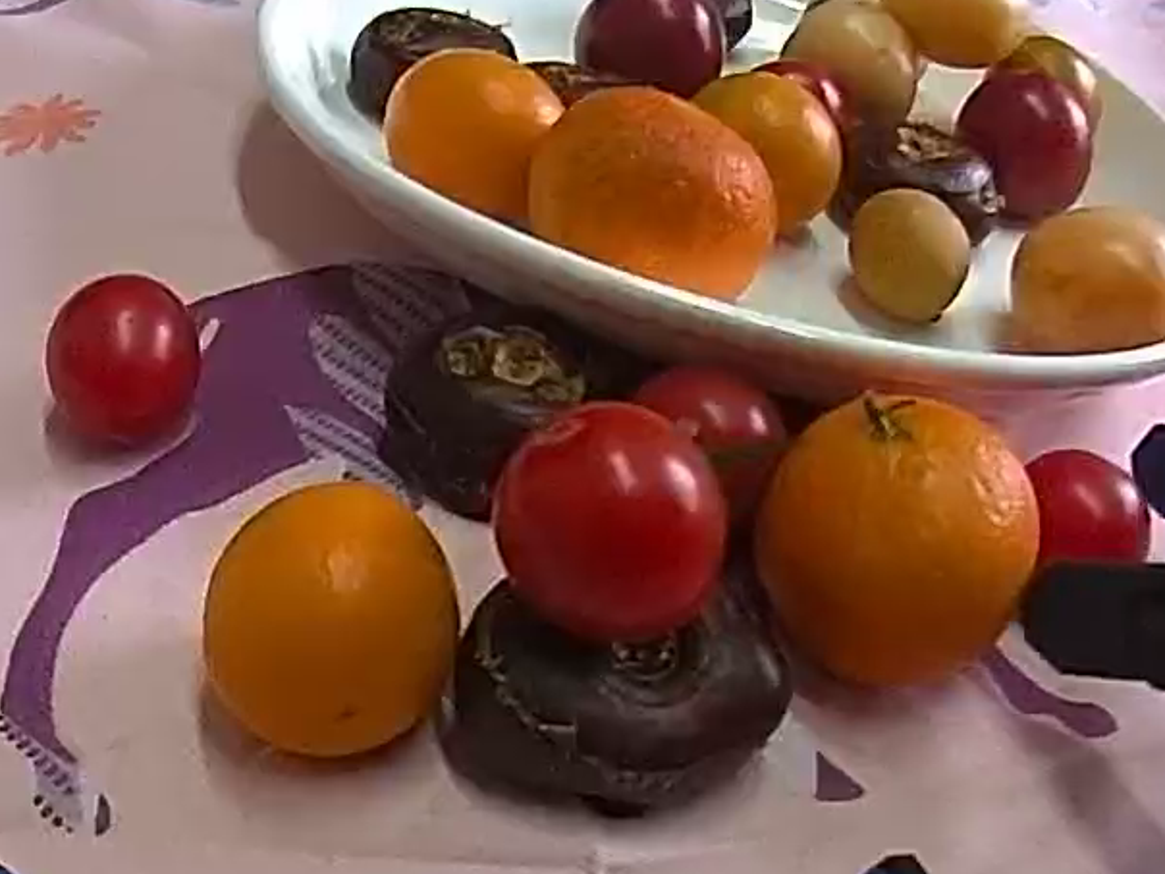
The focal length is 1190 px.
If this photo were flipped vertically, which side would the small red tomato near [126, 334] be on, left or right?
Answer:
left
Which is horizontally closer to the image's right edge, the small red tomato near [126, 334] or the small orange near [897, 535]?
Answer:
the small orange
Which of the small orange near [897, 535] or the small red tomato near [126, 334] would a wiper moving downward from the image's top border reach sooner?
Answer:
the small red tomato
